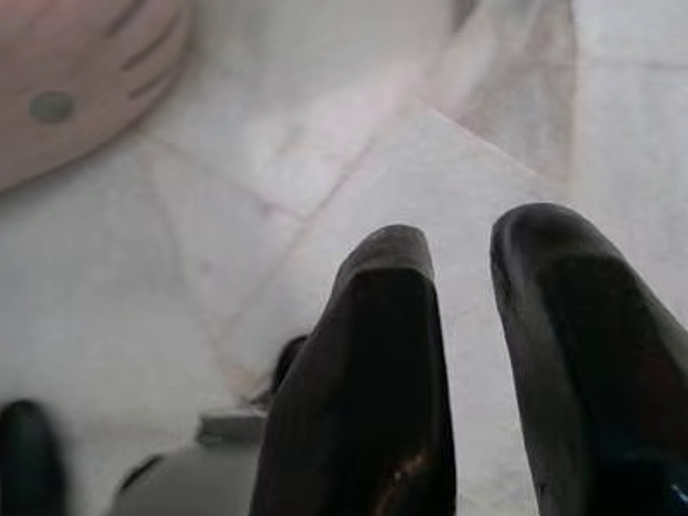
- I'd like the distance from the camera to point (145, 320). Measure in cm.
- ~63.8 centimetres
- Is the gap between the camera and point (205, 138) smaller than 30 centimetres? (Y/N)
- N
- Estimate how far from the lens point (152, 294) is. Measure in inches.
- ~25.1 inches
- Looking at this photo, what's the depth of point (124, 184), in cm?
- ~63.9 centimetres
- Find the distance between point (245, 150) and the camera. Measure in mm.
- ~637 millimetres
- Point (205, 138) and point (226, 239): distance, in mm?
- ~96 millimetres
